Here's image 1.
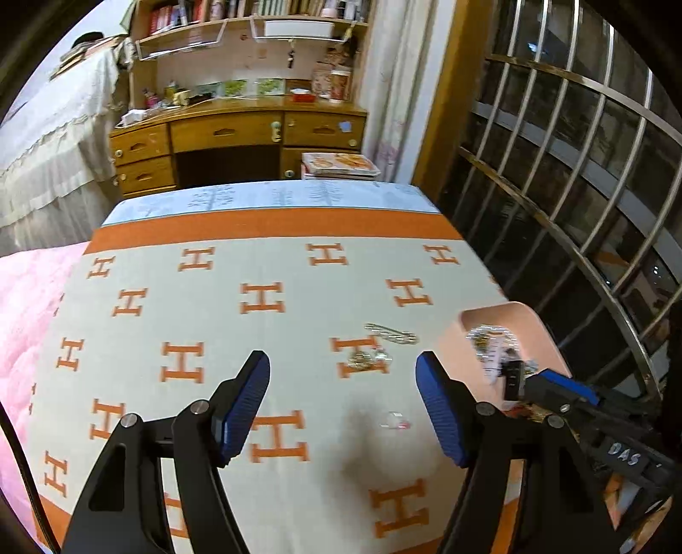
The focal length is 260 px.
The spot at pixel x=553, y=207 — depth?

446 millimeters

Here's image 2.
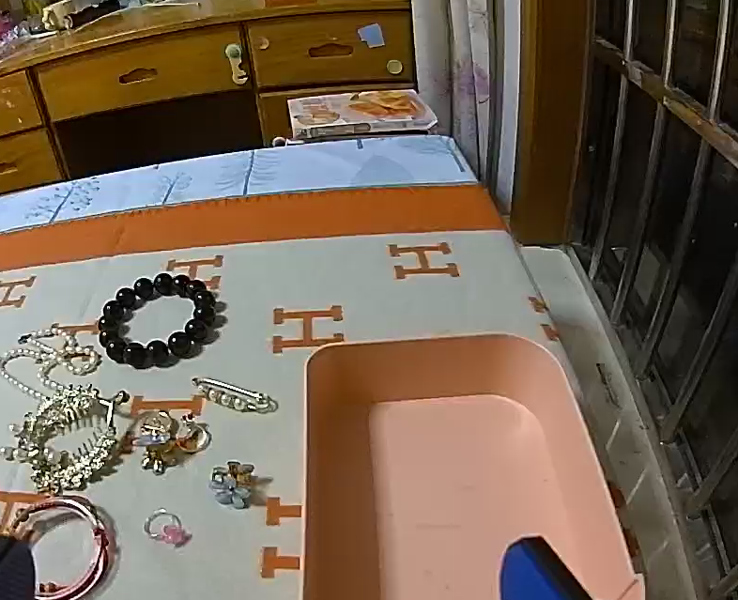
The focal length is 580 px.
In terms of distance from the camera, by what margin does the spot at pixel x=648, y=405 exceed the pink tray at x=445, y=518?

484 millimeters

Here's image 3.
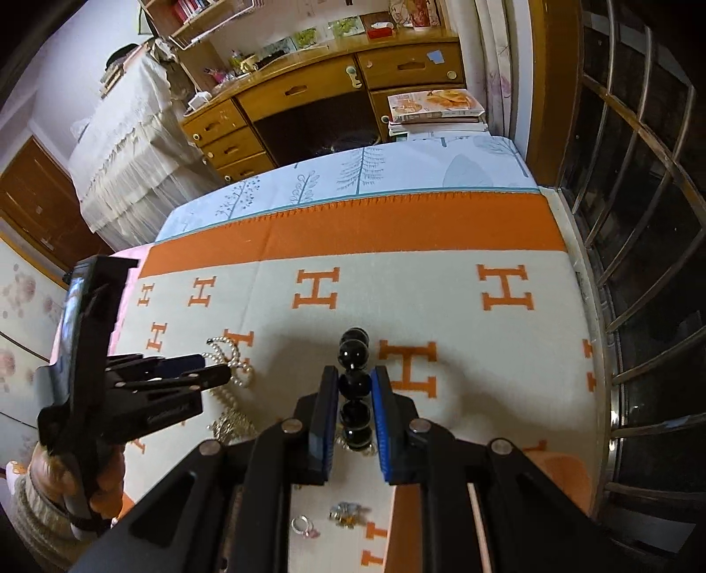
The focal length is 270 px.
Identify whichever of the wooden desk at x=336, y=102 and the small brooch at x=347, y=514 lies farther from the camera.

the wooden desk

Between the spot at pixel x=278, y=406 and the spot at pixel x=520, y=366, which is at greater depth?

the spot at pixel x=278, y=406

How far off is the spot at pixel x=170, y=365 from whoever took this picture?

200 millimeters

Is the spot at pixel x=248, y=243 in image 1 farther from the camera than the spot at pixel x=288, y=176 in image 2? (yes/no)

no

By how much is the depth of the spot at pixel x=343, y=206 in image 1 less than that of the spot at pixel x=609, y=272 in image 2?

482 millimeters

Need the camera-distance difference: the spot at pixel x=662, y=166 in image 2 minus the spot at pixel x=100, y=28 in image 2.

-507 millimeters

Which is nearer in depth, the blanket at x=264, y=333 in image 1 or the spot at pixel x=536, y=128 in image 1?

the blanket at x=264, y=333 in image 1

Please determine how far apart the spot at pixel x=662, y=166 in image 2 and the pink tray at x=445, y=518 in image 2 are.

626 millimeters

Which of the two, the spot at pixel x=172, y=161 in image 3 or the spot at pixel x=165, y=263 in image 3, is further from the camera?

the spot at pixel x=172, y=161 in image 3

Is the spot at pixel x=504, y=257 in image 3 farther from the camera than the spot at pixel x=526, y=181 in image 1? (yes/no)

no

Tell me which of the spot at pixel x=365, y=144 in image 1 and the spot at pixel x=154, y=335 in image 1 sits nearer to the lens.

the spot at pixel x=154, y=335 in image 1

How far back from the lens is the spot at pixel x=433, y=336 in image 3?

206 millimeters

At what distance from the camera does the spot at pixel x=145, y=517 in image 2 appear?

259 millimeters

